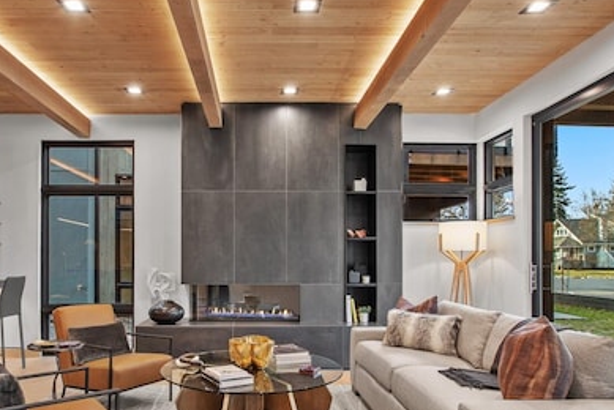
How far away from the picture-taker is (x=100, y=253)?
6.05m

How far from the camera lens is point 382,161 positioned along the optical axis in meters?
5.80

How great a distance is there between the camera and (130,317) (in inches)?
234

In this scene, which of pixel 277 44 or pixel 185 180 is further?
pixel 185 180

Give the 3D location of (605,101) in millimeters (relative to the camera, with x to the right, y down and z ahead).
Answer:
(2373, -806, 4340)

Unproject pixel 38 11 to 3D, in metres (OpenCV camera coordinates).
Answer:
(-1.89, -1.35, 3.51)

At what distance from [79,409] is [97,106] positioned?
13.6 feet

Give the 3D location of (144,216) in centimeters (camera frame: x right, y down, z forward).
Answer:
(-199, 15, 595)

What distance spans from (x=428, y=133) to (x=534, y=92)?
4.75 feet

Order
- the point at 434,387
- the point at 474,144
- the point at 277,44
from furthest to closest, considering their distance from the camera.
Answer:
1. the point at 474,144
2. the point at 277,44
3. the point at 434,387

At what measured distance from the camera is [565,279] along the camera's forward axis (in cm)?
470

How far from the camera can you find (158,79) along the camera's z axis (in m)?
4.92

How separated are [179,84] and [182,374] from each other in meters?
3.10

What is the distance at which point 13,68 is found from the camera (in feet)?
13.6

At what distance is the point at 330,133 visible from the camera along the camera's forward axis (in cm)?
571

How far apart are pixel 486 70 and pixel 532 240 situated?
1.70 meters

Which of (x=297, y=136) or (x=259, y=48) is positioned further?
(x=297, y=136)

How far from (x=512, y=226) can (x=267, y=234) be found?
2.58 metres

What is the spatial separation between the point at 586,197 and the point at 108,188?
506 cm

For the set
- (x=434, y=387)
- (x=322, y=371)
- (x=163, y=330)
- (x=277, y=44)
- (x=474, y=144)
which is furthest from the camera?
(x=474, y=144)

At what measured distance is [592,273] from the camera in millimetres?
4338

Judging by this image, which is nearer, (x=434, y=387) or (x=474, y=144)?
(x=434, y=387)

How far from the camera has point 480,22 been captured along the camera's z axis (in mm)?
3968
